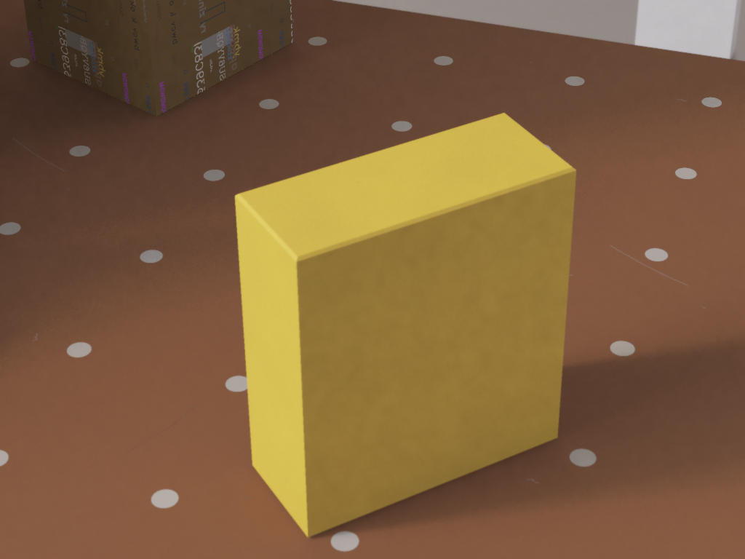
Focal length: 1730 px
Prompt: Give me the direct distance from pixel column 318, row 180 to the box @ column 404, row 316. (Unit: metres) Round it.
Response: 0.04

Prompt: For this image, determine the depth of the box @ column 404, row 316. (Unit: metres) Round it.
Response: 0.44

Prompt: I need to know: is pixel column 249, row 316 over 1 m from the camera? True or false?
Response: false

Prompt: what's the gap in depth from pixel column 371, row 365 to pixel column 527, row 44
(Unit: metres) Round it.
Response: 0.25

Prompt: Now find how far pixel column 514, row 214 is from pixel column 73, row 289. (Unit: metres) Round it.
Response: 0.18

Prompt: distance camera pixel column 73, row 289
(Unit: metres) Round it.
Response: 0.56

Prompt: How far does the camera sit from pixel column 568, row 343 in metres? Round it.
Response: 0.54

